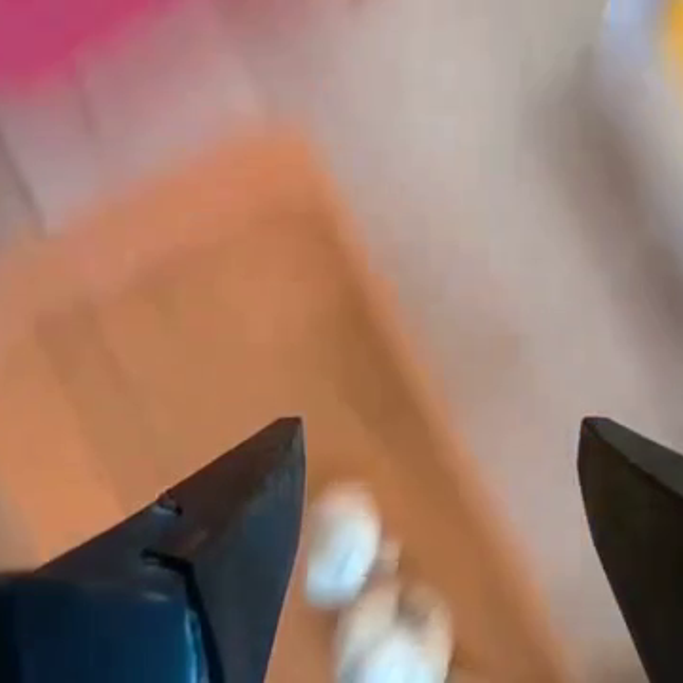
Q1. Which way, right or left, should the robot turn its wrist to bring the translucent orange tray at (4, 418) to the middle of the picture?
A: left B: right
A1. A

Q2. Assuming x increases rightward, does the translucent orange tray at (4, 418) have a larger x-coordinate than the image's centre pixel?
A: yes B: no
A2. B

